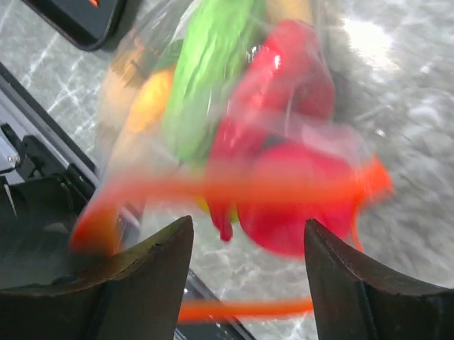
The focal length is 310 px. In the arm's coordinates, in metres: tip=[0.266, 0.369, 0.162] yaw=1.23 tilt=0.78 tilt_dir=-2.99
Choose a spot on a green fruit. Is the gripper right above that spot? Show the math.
Green fruit: pixel (224, 27)
Where the gripper would land: (322, 176)
Error right in the image ≈ -0.032 m
Error up in the image ≈ 0.101 m
Image right, in the arm's axes = (cos(yaw), sin(yaw)) = (cos(1.23), sin(1.23)) = (0.334, 0.942)
Image up, in the arm's axes = (-sin(yaw), cos(yaw)) = (-0.942, 0.334)
Move = error right * image right + error up * image up = -0.032 * (0.334, 0.942) + 0.101 * (-0.942, 0.334) = (-0.106, 0.004) m
Target = tip + move = (0.266, 0.369) + (-0.106, 0.004) = (0.160, 0.373) m
Length of the move = sqrt((-0.106)^2 + 0.004^2) = 0.106 m
Lined up (within 0.02 m)? 0.106 >= 0.02, so no
